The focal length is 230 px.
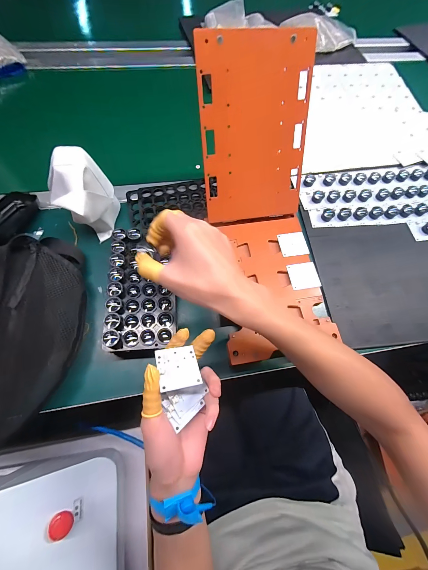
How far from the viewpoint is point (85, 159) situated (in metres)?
0.346

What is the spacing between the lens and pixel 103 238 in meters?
0.426

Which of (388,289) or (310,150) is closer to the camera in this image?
(388,289)

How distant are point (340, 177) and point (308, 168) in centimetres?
8.7

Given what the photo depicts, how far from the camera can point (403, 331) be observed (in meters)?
0.399

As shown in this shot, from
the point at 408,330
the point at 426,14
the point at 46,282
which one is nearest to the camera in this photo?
the point at 46,282

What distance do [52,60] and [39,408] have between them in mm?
805

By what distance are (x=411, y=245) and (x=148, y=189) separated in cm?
53.1

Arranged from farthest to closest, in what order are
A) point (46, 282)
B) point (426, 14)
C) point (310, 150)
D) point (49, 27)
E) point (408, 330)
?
point (426, 14), point (49, 27), point (310, 150), point (408, 330), point (46, 282)

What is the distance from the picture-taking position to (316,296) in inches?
14.69

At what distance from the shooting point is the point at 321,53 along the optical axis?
0.660m

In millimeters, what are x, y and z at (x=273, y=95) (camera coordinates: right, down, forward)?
(82, -265, 327)

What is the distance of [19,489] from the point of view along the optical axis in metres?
0.317

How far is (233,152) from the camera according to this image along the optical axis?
351mm

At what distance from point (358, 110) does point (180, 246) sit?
2.194ft

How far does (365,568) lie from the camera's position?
356 millimetres

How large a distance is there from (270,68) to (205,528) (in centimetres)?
60.5

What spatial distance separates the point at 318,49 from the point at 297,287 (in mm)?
716

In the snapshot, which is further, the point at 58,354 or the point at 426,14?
the point at 426,14

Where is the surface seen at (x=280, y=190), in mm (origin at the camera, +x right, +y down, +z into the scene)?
(112, -159, 396)

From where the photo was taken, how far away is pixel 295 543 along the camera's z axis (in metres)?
0.358

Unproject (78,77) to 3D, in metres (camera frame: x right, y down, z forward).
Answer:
(-0.367, -0.564, 0.639)

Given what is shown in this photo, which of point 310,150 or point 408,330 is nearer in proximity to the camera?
point 408,330
